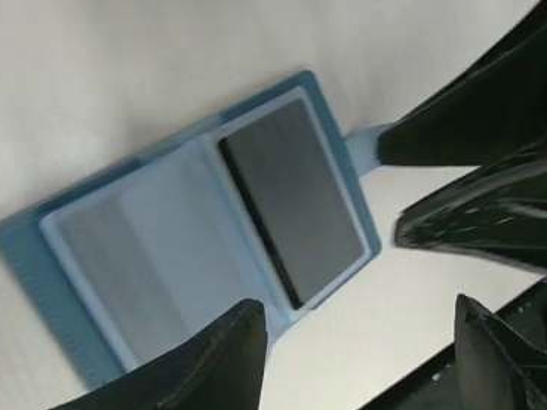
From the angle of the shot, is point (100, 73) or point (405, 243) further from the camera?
point (100, 73)

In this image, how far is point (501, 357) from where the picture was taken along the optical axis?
95mm

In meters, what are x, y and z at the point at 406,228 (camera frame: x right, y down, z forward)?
(0.043, 0.008, 0.182)

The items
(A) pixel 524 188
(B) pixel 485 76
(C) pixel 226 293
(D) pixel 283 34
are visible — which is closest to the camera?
(A) pixel 524 188

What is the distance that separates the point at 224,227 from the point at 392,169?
4.52 inches

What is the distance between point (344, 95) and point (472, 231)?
0.137 meters

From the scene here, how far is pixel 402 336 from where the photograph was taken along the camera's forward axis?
32.3 centimetres

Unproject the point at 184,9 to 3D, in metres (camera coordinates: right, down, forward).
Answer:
(-0.035, -0.080, 0.248)

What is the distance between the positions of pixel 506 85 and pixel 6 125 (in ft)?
0.563

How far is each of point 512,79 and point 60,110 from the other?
6.31 inches

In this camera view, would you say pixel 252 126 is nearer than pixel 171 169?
No

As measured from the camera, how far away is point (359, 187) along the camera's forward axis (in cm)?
29.9

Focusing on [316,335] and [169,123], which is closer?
[169,123]

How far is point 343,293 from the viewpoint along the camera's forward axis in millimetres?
297

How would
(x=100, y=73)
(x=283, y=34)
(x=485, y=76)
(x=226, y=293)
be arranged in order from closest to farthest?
(x=485, y=76)
(x=100, y=73)
(x=226, y=293)
(x=283, y=34)

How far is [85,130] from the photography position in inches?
8.81

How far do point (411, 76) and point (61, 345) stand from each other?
8.96 inches

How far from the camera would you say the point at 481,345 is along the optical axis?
0.108 m

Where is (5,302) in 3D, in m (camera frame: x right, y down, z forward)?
(-0.090, 0.033, 0.207)

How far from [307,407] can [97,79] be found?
0.177 meters

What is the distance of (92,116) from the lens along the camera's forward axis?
22.5cm

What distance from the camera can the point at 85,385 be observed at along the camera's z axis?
0.716ft

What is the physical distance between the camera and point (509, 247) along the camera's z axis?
0.602ft
